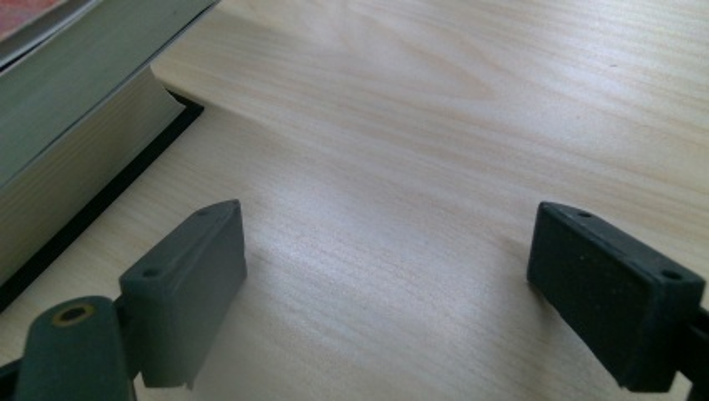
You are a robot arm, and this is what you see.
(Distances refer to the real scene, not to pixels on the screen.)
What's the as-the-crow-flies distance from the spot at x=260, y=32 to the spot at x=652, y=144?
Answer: 15.3 cm.
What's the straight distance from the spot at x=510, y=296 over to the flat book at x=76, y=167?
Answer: 12.7 cm.
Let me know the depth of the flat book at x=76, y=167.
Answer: 10.2 cm.
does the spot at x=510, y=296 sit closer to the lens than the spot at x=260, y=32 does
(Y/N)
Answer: Y.
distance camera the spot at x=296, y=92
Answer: 13.5 cm.
